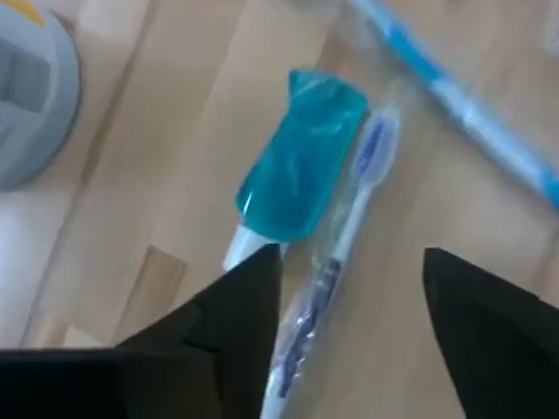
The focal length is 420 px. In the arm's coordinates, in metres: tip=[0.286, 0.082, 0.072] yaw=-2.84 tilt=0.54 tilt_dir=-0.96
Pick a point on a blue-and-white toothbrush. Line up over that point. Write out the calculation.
Blue-and-white toothbrush: at (440, 84)
Where the gripper would land: (369, 262)
Offset right in the picture ≈ 0.031 m
Offset up in the picture ≈ 0.071 m
Picture right, in the arm's axes = (cos(yaw), sin(yaw)) = (cos(-2.84), sin(-2.84)) = (-0.955, -0.297)
Picture up, in the arm's axes = (-sin(yaw), cos(yaw)) = (0.297, -0.955)
Move = offset right × picture right + offset up × picture up = 0.031 × (-0.955, -0.297) + 0.071 × (0.297, -0.955) = (-0.009, -0.077) m
New position = tip + move = (0.286, 0.082) + (-0.009, -0.077) = (0.277, 0.005) m
Length of the move = √((-0.009)² + (-0.077)²) = 0.078 m
Lined up already (within 0.02 m)? 0.078 ≥ 0.02, so no
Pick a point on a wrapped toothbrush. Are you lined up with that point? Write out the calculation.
Wrapped toothbrush: at (336, 245)
Where the gripper would land: (369, 262)
Offset right in the picture ≈ -0.014 m
Offset up in the picture ≈ 0.006 m
Picture right, in the arm's axes = (cos(yaw), sin(yaw)) = (cos(-2.84), sin(-2.84)) = (-0.955, -0.297)
Picture up, in the arm's axes = (-sin(yaw), cos(yaw)) = (0.297, -0.955)
Move = offset right × picture right + offset up × picture up = -0.014 × (-0.955, -0.297) + 0.006 × (0.297, -0.955) = (0.015, -0.002) m
New position = tip + move = (0.286, 0.082) + (0.015, -0.002) = (0.301, 0.080) m
Length of the move = √(0.015² + (-0.002)²) = 0.015 m
Lined up (within 0.02 m)? 0.015 < 0.02, so yes
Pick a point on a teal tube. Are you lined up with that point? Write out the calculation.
Teal tube: at (292, 163)
Where the gripper would land: (369, 262)
Offset right in the picture ≈ -0.028 m
Offset up in the picture ≈ 0.039 m
Picture right, in the arm's axes = (cos(yaw), sin(yaw)) = (cos(-2.84), sin(-2.84)) = (-0.955, -0.297)
Picture up, in the arm's axes = (-sin(yaw), cos(yaw)) = (0.297, -0.955)
Move = offset right × picture right + offset up × picture up = -0.028 × (-0.955, -0.297) + 0.039 × (0.297, -0.955) = (0.038, -0.029) m
New position = tip + move = (0.286, 0.082) + (0.038, -0.029) = (0.324, 0.053) m
Length of the move = √(0.038² + (-0.029)²) = 0.048 m
Lined up (within 0.02 m)? 0.048 ≥ 0.02, so no
